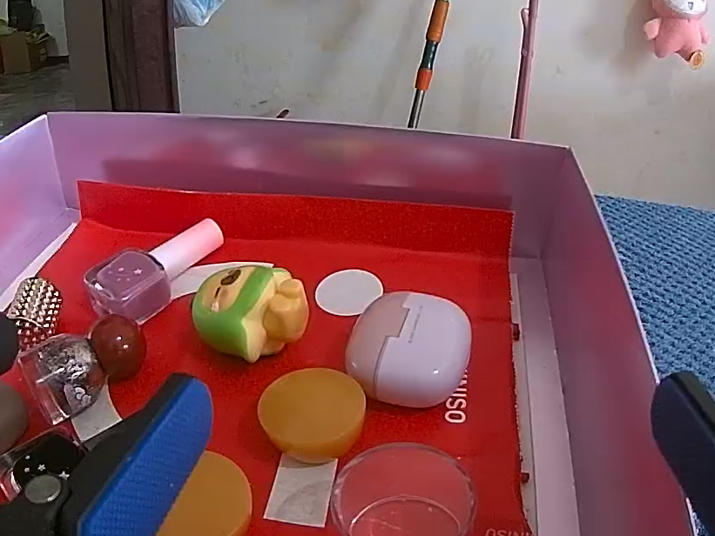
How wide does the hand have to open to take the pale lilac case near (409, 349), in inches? 1.8in
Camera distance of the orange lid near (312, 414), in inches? 6.6in
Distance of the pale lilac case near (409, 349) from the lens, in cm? 18.9cm
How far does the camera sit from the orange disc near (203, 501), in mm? 134mm
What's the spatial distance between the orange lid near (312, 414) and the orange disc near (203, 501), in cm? 4.8cm
